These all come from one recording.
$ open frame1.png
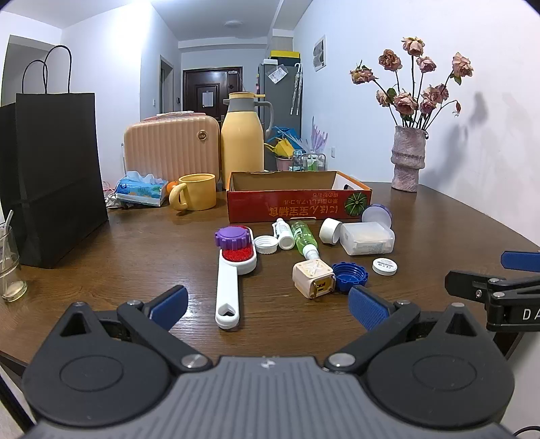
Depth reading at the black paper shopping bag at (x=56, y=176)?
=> 353 mm
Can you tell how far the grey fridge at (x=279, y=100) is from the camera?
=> 3044 mm
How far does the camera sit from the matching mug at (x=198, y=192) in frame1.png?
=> 599 mm
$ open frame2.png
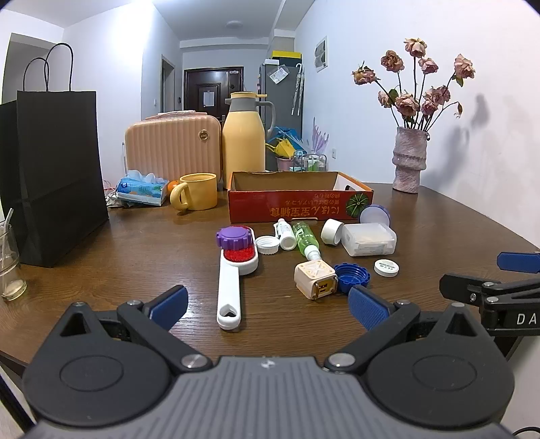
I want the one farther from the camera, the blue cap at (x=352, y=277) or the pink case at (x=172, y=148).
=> the pink case
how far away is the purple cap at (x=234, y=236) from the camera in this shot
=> 370 mm
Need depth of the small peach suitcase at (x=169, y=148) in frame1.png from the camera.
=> 699 mm
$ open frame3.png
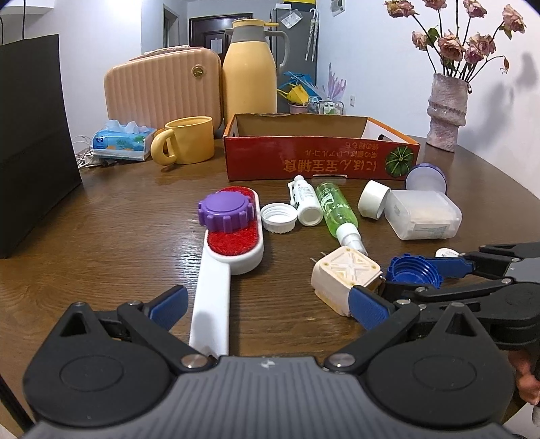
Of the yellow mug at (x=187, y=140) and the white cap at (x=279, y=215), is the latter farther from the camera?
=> no
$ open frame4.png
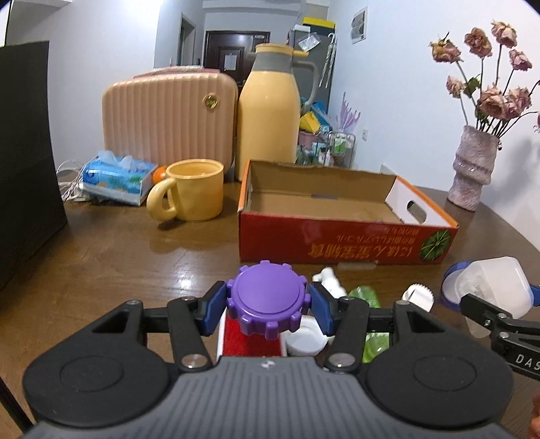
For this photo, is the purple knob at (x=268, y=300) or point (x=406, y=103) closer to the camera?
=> the purple knob at (x=268, y=300)
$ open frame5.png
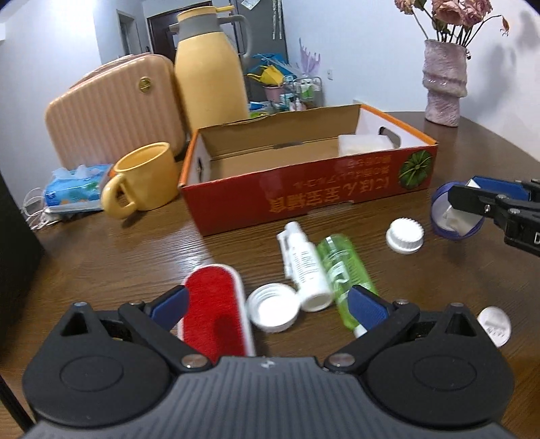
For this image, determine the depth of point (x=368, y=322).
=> 112 mm
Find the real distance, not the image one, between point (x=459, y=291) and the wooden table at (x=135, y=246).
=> 377 mm
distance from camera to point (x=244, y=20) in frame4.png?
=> 3455 mm
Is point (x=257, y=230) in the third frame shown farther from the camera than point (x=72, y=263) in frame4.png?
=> no
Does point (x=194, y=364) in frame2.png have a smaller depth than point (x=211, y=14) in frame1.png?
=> yes
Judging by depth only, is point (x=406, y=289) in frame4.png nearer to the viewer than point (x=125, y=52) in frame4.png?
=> yes
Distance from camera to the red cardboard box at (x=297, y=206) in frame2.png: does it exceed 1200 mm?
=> no
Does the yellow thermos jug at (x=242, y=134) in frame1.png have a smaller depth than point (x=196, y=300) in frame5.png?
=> no
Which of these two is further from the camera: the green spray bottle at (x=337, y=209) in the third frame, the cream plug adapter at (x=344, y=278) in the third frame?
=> the green spray bottle
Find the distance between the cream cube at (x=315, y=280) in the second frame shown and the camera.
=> 298 mm
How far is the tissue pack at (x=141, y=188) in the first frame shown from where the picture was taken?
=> 616 mm
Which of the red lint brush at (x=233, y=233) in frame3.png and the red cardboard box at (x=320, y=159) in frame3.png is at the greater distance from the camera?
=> the red cardboard box
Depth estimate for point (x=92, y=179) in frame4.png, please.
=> 382 mm
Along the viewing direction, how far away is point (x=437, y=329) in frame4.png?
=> 71 mm
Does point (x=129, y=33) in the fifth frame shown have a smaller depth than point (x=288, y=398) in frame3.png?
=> no
